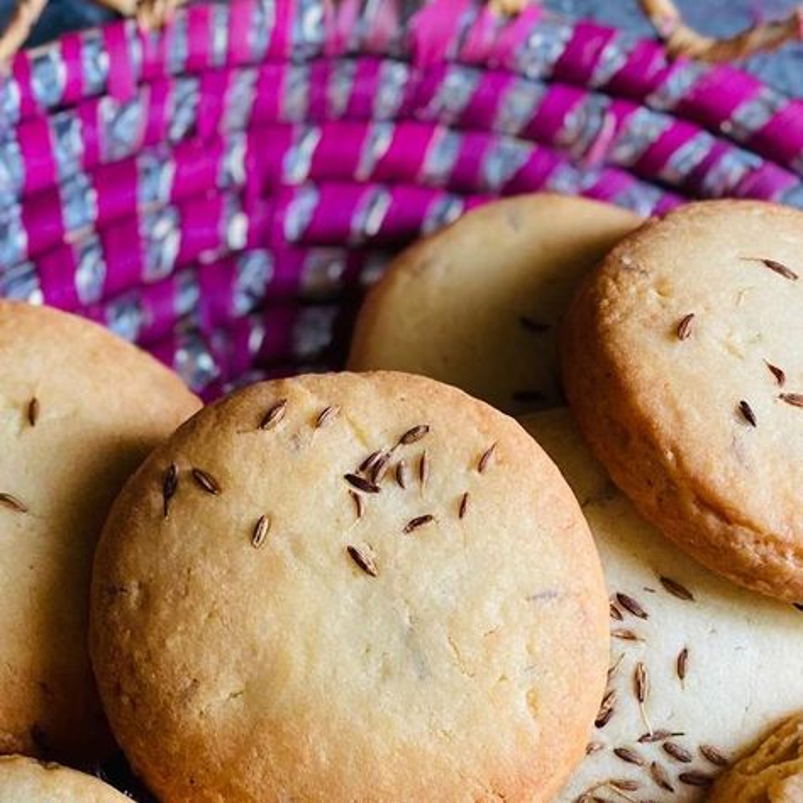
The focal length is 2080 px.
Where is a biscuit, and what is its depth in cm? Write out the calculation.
Pixel: (488, 297)
Endpoints: (353, 368), (631, 212)
Apparent span = sqrt((631 - 353)^2 + (368 - 212)^2) = 319 px
Physical span ≈ 4.3 cm
Depth = focal length * physical span / apparent span = 2080 * 4.3 / 319 = 28.0 cm
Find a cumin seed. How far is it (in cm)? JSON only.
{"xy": [168, 487], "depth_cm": 23.4}
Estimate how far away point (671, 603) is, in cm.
25.1
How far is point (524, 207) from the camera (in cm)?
28.5
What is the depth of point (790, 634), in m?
0.252
